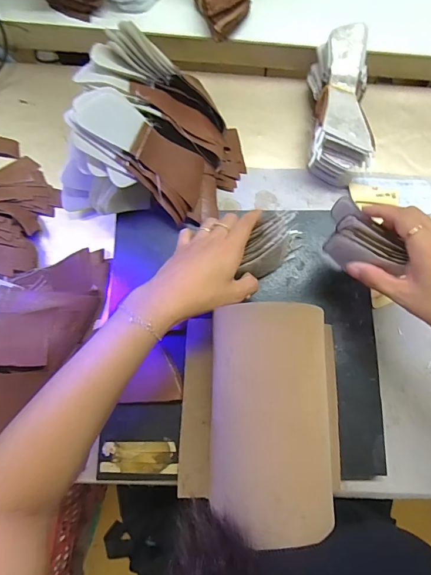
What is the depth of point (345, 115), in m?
0.419
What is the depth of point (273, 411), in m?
0.270
